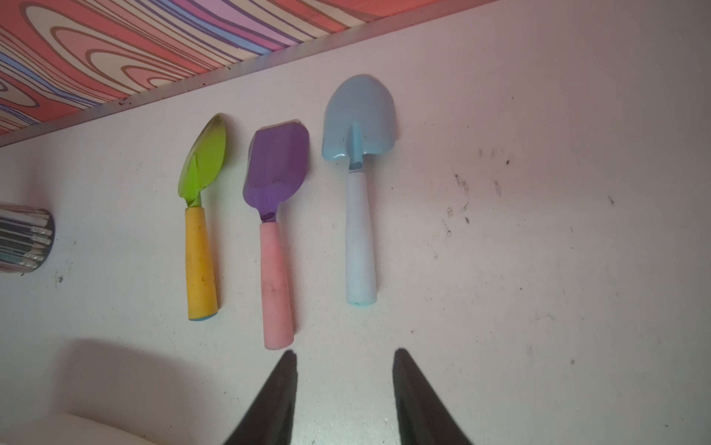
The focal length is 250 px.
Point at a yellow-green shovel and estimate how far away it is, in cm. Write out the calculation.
Location: (206, 156)
Edges: (194, 320), (203, 128)
Size in the image = √((203 − 194)² + (320 − 128)²) = 192 px
Real size ≈ 19.0 cm
Distance = focal length × real size ÷ size in the image = 250 × 19.0 ÷ 192 = 24.7 cm
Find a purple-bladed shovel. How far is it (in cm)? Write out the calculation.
Location: (280, 142)
Edges: (263, 325), (279, 124)
Size in the image = √((279 − 263)² + (325 − 124)²) = 202 px
Real size ≈ 18.2 cm
Distance = focal length × real size ÷ size in the image = 250 × 18.2 ÷ 202 = 22.5 cm
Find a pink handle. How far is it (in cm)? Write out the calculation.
Location: (275, 283)
Edges: (261, 286), (288, 284)
Size in the image = √((288 − 261)² + (286 − 284)²) = 27 px
Real size ≈ 2.3 cm
Distance = focal length × real size ÷ size in the image = 250 × 2.3 ÷ 27 = 21.3 cm
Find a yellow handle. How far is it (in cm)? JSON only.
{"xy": [198, 258], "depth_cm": 23.8}
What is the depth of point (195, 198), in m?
0.250
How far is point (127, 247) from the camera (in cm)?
30.0
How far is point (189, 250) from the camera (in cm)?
24.0
